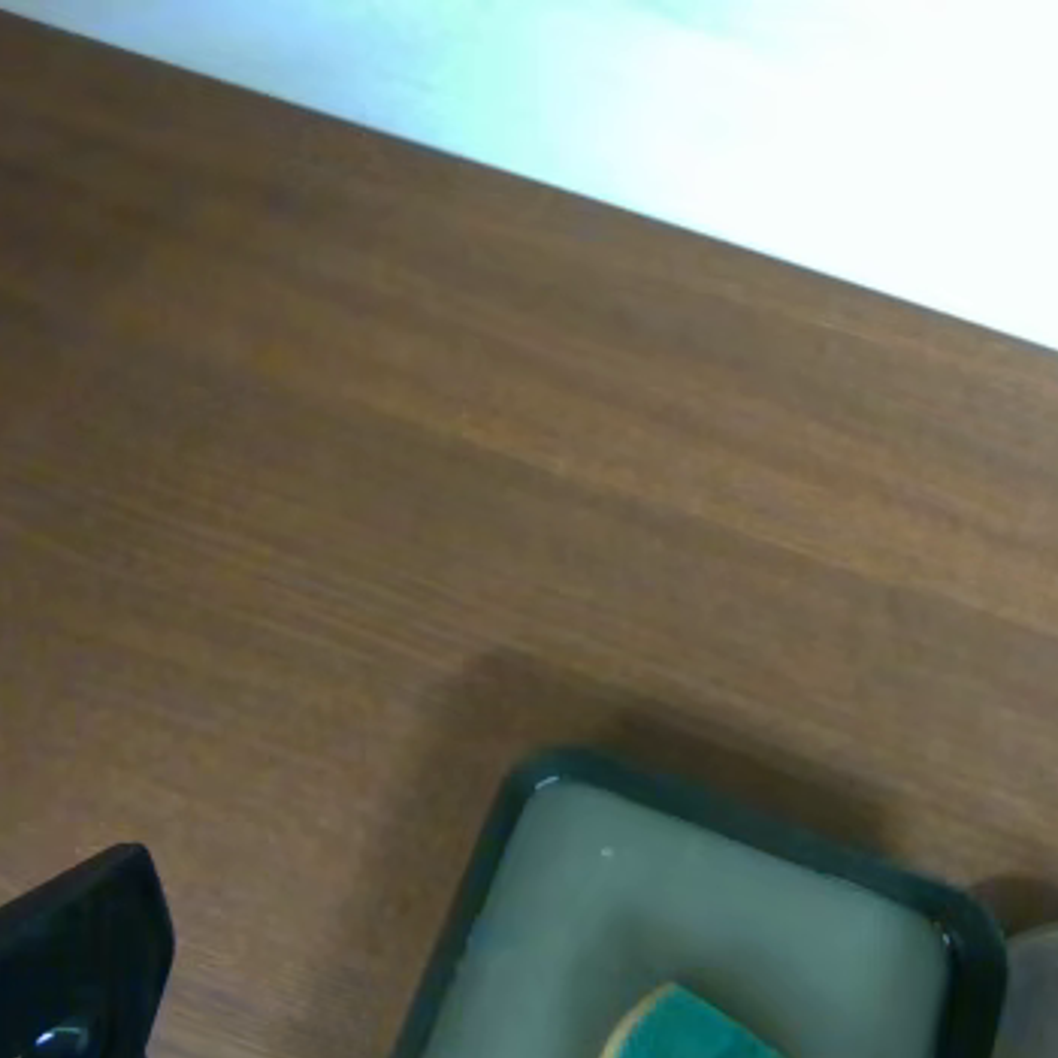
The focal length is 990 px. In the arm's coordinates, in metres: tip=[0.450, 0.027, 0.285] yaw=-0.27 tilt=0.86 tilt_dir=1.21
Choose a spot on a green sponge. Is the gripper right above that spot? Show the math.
Green sponge: at (678, 1044)
Spot straight below the gripper: (573, 943)
Error right in the picture ≈ 0.035 m
Error up in the picture ≈ -0.033 m
Picture right, in the arm's axes = (cos(yaw), sin(yaw)) = (cos(-0.27), sin(-0.27)) = (0.964, -0.267)
Picture up, in the arm's axes = (-sin(yaw), cos(yaw)) = (0.267, 0.964)
Move = error right × picture right + error up × picture up = 0.035 × (0.964, -0.267) + (-0.033) × (0.267, 0.964) = (0.025, -0.041) m
Target = tip + move = (0.450, 0.027) + (0.025, -0.041) = (0.475, -0.014) m
Length of the move = √(0.025² + (-0.041)²) = 0.048 m
Lined up (within 0.02 m)? 0.048 ≥ 0.02, so no
